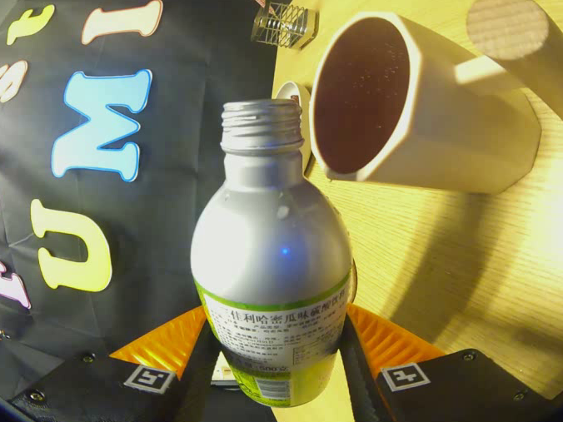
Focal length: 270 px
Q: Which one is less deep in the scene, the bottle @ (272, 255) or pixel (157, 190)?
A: The bottle @ (272, 255)
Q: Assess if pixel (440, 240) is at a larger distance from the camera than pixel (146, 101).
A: No
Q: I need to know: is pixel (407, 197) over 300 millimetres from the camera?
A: No
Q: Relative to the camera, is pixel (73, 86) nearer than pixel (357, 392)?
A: No
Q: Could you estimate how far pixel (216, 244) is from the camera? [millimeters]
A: 88 millimetres
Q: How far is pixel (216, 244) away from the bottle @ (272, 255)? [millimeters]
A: 19 millimetres
